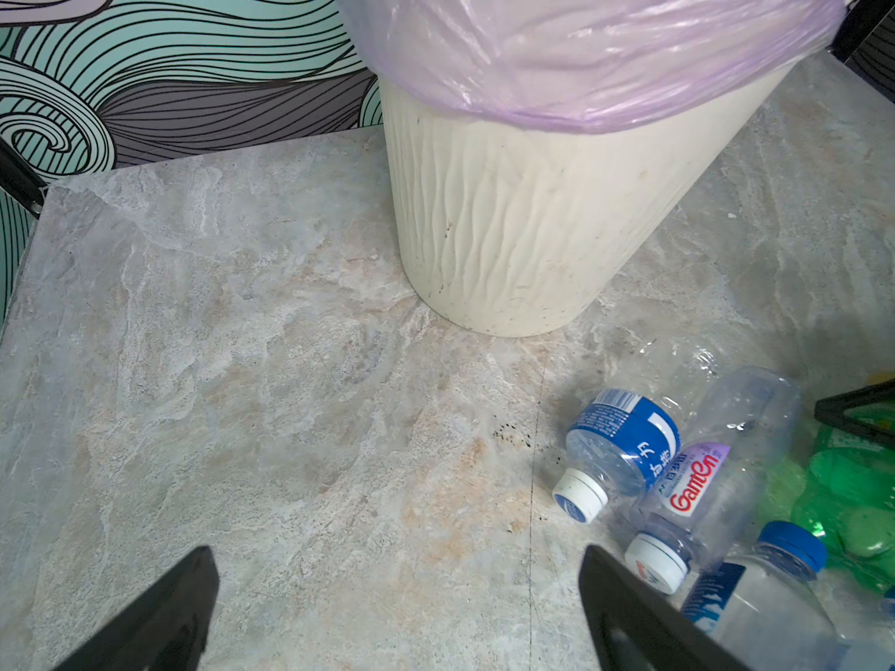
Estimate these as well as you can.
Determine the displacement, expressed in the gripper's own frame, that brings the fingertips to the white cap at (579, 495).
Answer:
12.8 cm right; 11.6 cm down; 12.7 cm forward
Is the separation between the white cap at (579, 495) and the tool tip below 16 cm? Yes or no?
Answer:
No
